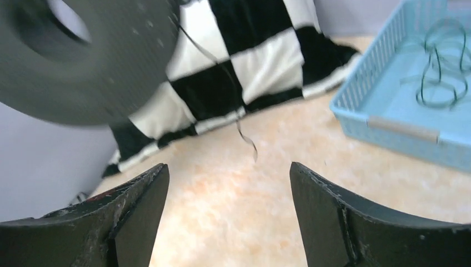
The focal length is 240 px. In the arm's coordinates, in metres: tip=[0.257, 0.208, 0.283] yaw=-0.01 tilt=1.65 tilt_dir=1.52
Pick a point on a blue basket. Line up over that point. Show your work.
Blue basket: at (383, 119)
Spot straight below the gripper: below the picture
Error right in the picture ≈ 0.140 m
Error up in the picture ≈ 0.147 m
Picture right, in the arm's axes = (cos(yaw), sin(yaw)) = (cos(-0.01), sin(-0.01)) = (1.000, -0.010)
Picture up, in the arm's axes = (-sin(yaw), cos(yaw)) = (0.010, 1.000)
Move = error right × picture right + error up × picture up = 0.140 × (1.000, -0.010) + 0.147 × (0.010, 1.000) = (0.141, 0.146) m
New position = tip + move = (0.257, 0.208) + (0.141, 0.146) = (0.398, 0.354) m
Length of the move = √(0.141² + 0.146²) = 0.203 m
Lined up already (within 0.02 m)? 0.203 ≥ 0.02, so no
